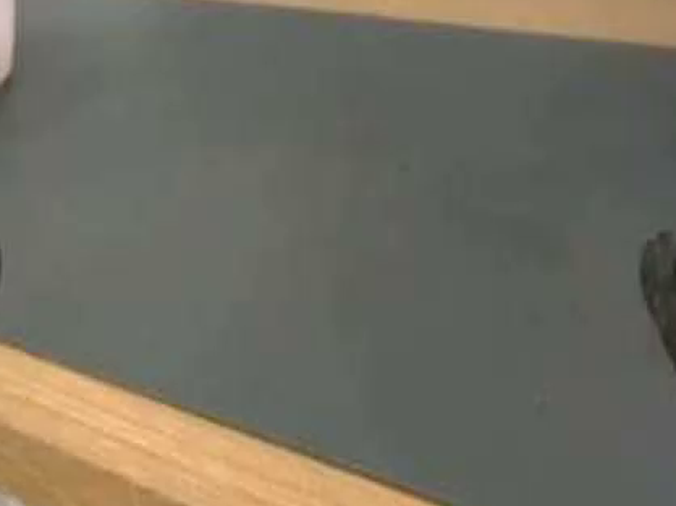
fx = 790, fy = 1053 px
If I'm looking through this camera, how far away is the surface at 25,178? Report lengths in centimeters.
39.3 cm
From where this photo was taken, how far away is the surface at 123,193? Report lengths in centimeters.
38.0 cm
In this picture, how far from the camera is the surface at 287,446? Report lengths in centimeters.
25.0 cm
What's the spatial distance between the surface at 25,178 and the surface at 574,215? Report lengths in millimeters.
270 mm
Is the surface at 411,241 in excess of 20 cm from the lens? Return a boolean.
True
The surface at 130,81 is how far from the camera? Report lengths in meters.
0.519 m
